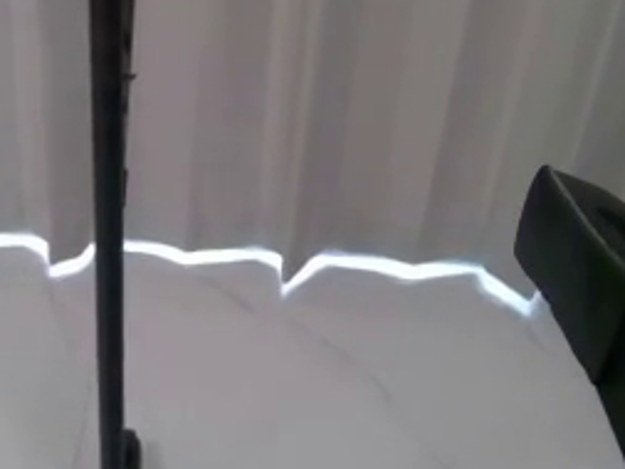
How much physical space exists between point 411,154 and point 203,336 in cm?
46.7

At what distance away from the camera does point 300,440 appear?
1129 millimetres

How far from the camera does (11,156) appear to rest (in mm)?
1333

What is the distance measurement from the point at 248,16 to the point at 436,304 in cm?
59.6

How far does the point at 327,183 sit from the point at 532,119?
0.344 m

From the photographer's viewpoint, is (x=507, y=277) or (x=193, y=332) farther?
(x=507, y=277)

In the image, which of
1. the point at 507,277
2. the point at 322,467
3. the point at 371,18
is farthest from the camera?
the point at 507,277

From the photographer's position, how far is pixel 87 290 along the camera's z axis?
4.404 ft

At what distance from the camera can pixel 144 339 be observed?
1.259m

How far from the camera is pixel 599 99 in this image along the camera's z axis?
4.424 ft

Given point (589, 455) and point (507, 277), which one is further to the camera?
point (507, 277)

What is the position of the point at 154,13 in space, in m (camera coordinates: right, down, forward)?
(-0.249, -0.349, 1.236)

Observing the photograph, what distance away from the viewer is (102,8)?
55.4cm

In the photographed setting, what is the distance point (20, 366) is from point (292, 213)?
20.62 inches

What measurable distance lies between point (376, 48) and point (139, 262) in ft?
1.820

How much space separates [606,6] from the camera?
1.284m

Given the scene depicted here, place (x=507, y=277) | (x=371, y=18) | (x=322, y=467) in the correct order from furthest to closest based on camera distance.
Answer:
(x=507, y=277) > (x=371, y=18) > (x=322, y=467)

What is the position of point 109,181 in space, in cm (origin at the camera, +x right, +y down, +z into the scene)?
(-16.1, -4.2, 62.2)

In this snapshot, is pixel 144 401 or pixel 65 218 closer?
pixel 144 401

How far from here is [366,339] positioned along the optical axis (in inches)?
53.14

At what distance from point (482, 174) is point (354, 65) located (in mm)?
308

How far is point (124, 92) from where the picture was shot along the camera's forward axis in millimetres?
602

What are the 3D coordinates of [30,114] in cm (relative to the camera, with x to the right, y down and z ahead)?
(-46.4, -19.8, 126.4)
